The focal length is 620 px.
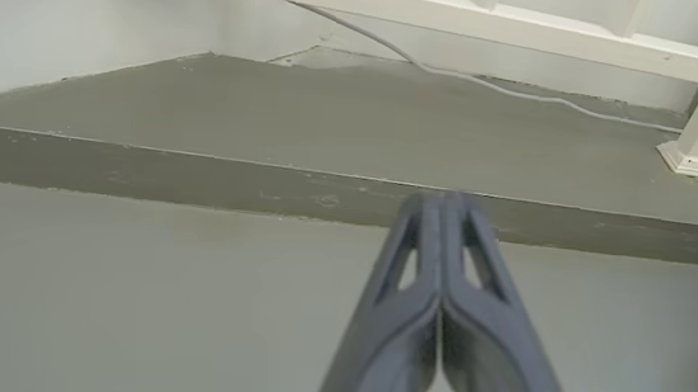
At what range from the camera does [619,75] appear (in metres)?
1.013

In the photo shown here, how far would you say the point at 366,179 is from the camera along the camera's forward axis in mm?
740

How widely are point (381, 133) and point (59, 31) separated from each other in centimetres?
39.8

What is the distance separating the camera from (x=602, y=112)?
0.994 metres

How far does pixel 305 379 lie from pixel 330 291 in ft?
0.387

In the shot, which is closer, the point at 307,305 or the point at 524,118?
the point at 307,305

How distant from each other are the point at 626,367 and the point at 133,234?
1.863 ft

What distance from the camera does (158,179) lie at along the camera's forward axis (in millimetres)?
735

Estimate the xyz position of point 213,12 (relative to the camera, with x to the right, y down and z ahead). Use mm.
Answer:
(-186, -256, 876)

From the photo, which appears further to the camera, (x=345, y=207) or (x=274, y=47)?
(x=274, y=47)

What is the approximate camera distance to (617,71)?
1.010 metres

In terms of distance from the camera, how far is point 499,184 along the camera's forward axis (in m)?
0.782

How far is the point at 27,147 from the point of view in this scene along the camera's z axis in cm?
70.6

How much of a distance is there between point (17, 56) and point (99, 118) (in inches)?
4.28

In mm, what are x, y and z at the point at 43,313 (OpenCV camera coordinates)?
(-285, 110, 613)

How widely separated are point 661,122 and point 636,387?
0.530 meters

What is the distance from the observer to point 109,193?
29.34 inches

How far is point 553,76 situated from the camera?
102.6 cm

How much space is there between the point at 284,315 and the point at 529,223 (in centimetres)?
33.4

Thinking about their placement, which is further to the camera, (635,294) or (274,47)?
(274,47)

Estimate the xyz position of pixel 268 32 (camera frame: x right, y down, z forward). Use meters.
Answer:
(-0.119, -0.244, 0.932)
